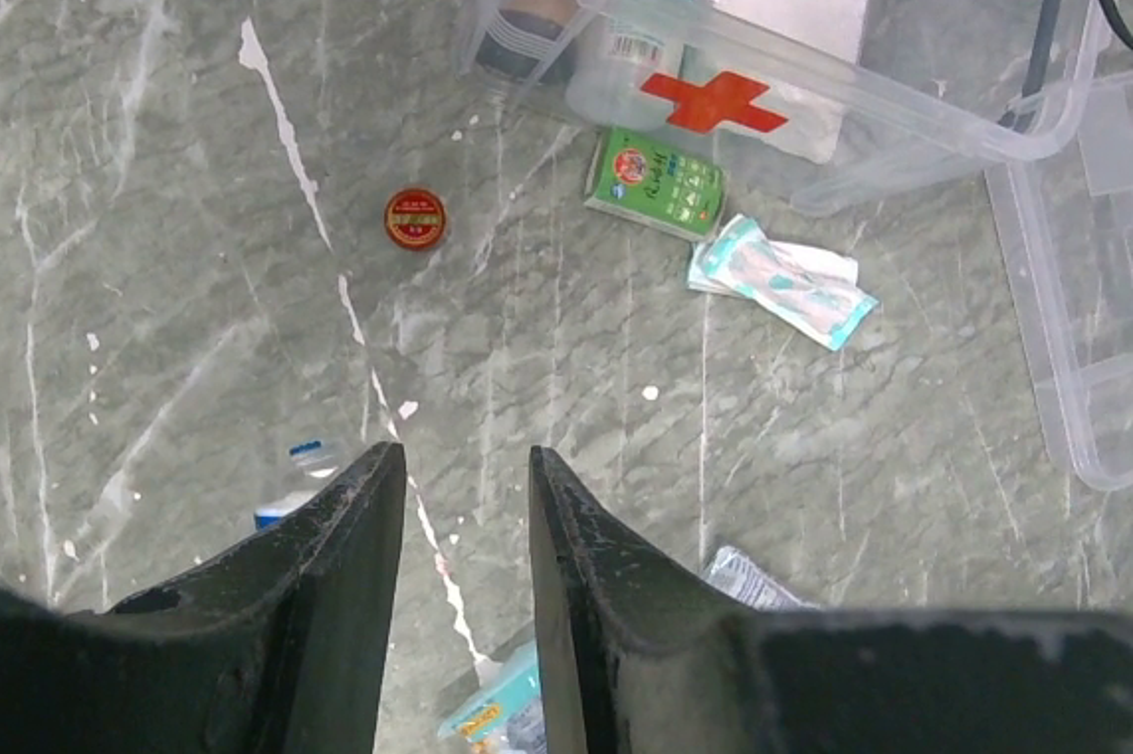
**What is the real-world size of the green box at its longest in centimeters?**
6.1

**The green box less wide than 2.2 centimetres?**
No.

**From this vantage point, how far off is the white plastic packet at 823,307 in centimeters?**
37.0

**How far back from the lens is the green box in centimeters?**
33.9

